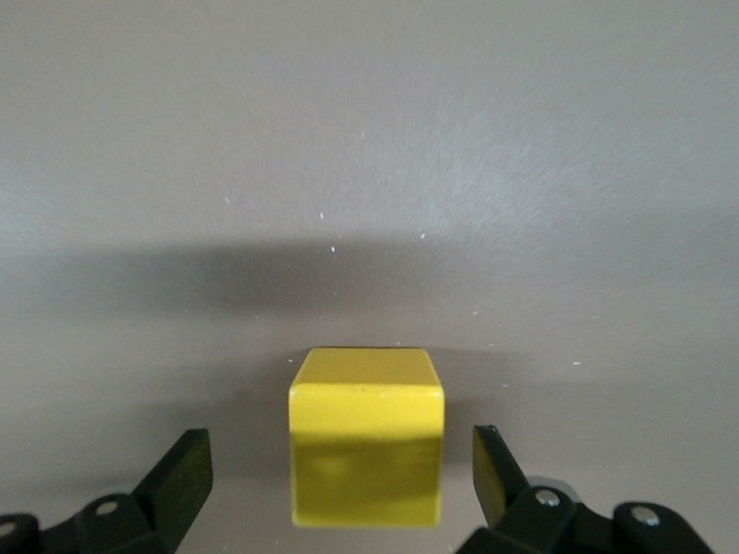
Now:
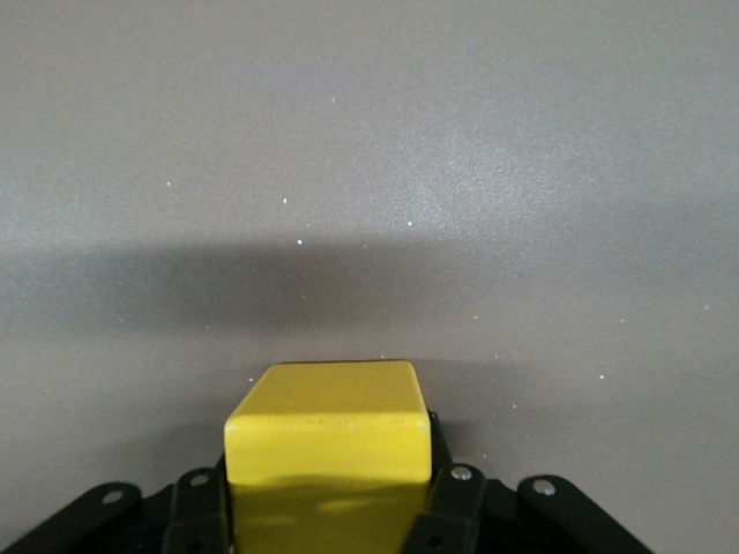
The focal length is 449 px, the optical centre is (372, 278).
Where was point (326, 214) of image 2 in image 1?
[354, 226]
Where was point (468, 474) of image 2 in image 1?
on the gripper
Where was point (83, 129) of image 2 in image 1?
[157, 154]
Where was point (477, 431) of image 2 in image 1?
[474, 405]
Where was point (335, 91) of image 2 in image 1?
[364, 126]
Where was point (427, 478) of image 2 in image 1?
[440, 434]
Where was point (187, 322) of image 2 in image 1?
[239, 313]
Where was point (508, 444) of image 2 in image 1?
[499, 417]
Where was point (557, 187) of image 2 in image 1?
[544, 208]
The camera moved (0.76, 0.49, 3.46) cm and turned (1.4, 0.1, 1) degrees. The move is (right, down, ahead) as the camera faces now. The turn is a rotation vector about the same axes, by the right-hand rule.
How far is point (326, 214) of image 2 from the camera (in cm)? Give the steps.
Match in image 1: (354, 226)
Lens distortion: small
Without the rotation = (354, 226) rotated by (-1.4, -0.1, -1) degrees = (352, 237)
Shift in x = 352 − 326 = 26 px
Pixels from centre = 352 − 372 = -20 px
Depth = (focal length × move right − pixels from centre × move ahead) / shift = (449 × 0.76 − (-20) × 3.46) / 26 = (341.24 − (-69.2)) / 26 = 410.44 / 26 = 15.8 cm
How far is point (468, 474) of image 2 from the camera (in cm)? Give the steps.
Match in image 1: it moves with the camera, so can't triangulate
Depth by eye ≈ 11.7 cm
